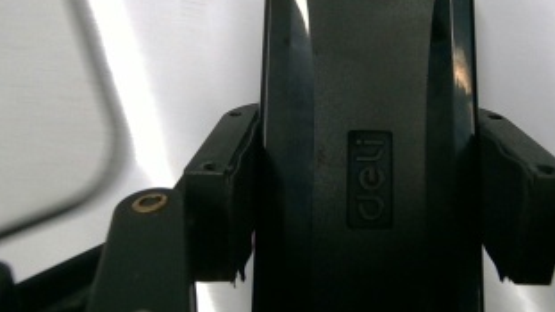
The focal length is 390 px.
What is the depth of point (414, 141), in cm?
7.7
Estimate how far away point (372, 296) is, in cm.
7.3
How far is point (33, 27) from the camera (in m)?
0.119
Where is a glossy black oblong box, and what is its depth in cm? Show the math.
Location: (370, 246)
Endpoints: (263, 116), (475, 116)
Span in the image = 475 - 263 = 212 px
True span ≈ 4.3 cm
Distance from the camera = focal length × true span / span in the image = 390 × 4.3 / 212 = 7.9 cm
